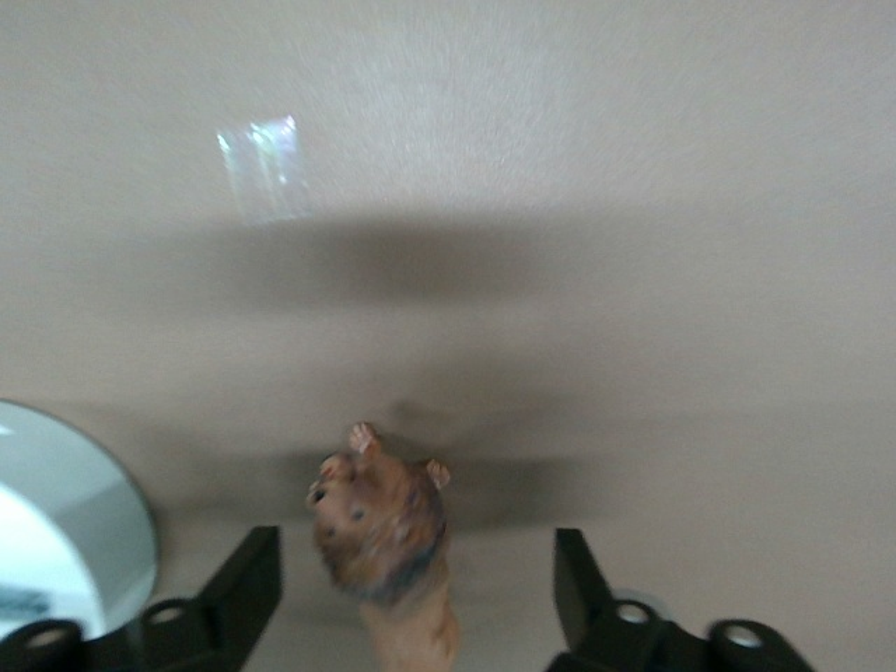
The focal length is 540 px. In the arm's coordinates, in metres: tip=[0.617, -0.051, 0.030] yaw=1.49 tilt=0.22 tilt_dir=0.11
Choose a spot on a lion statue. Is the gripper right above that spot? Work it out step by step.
Lion statue: pixel (381, 538)
Where the gripper would land: (418, 547)
Offset right in the picture ≈ -0.007 m
Offset up in the picture ≈ 0.026 m
Picture right, in the arm's axes = (cos(yaw), sin(yaw)) = (cos(1.49), sin(1.49)) = (0.081, 0.997)
Picture up, in the arm's axes = (-sin(yaw), cos(yaw)) = (-0.997, 0.081)
Move = offset right × picture right + offset up × picture up = -0.007 × (0.081, 0.997) + 0.026 × (-0.997, 0.081) = (-0.026, -0.005) m
Target = tip + move = (0.617, -0.051) + (-0.026, -0.005) = (0.591, -0.056) m
Distance to move = √((-0.026)² + (-0.005)²) = 0.026 m
Lined up (within 0.02 m)? 0.026 ≥ 0.02, so no
